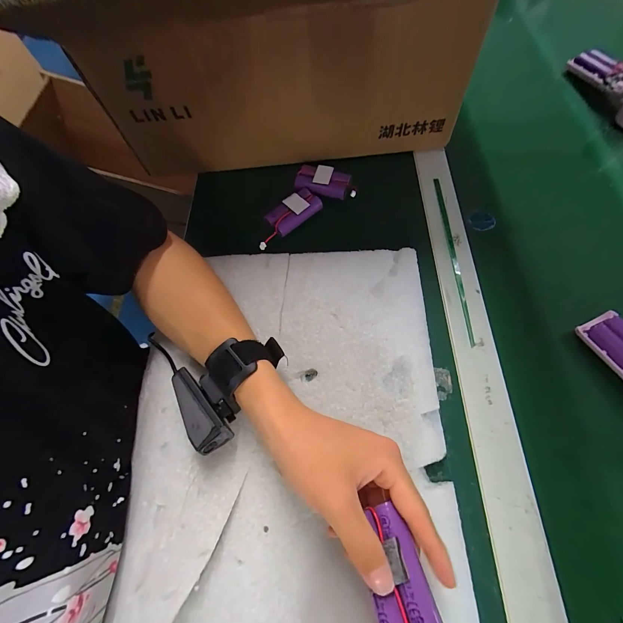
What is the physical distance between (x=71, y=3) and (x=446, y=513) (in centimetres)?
50.6

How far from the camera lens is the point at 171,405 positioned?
0.908 feet

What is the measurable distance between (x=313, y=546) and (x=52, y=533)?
17.0 cm

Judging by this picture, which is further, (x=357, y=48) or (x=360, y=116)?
(x=360, y=116)

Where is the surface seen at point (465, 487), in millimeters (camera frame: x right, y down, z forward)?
(127, 146, 248)

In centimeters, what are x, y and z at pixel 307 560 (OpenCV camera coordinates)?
(-0.3, 19.0, 22.8)

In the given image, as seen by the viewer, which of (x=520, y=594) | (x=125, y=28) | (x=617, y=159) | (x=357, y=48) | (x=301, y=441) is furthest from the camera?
(x=617, y=159)

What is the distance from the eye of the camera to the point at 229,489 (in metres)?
0.242

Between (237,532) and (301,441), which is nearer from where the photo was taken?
(301,441)

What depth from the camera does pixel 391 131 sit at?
37.4 centimetres

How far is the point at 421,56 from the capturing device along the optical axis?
331 millimetres

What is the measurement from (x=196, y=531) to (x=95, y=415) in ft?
0.381

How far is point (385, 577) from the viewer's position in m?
0.174

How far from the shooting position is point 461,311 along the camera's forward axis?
0.309m

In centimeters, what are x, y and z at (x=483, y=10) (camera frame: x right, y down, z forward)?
(16.3, -28.6, 28.4)

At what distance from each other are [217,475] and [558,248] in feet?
1.354

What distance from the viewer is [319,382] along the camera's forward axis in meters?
0.283

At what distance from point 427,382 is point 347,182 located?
25.4 centimetres

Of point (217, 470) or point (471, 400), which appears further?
point (471, 400)

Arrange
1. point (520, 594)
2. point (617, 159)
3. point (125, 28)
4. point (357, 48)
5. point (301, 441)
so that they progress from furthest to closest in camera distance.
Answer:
1. point (617, 159)
2. point (357, 48)
3. point (125, 28)
4. point (520, 594)
5. point (301, 441)

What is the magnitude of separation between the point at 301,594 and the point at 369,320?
0.224 m

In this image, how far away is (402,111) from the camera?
1.438 feet

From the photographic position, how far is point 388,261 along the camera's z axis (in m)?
0.328
